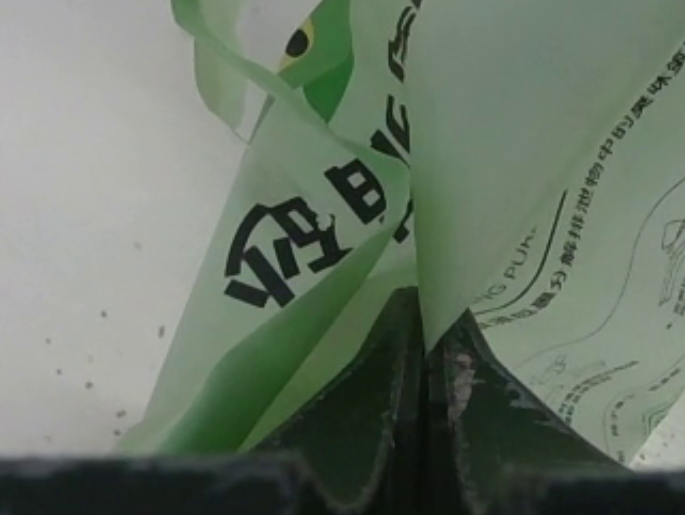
Q: Okay, pixel (129, 159) versus pixel (626, 261): which one's closer to the camera?
[A] pixel (129, 159)
[B] pixel (626, 261)
A: [B] pixel (626, 261)
Q: Please tell me the depth of pixel (255, 315) as seen from the camera.
[A] 11.2 cm
[B] 16.8 cm
A: [B] 16.8 cm
Q: Depth estimate for pixel (622, 229), please.
[A] 8.5 cm
[B] 16.5 cm
[C] 4.3 cm
A: [B] 16.5 cm
Q: How far would I have to move to get from pixel (231, 251) to pixel (255, 315) in a straight line?
[A] 1.7 cm
[B] 2.9 cm
A: [A] 1.7 cm
Q: Which would the camera see as farther away: pixel (231, 251) or pixel (572, 505)?
[A] pixel (231, 251)
[B] pixel (572, 505)
A: [A] pixel (231, 251)
Q: What is the depth value of pixel (498, 451)?
[A] 13.5 cm
[B] 7.8 cm
[C] 23.1 cm
[D] 4.5 cm
A: [B] 7.8 cm
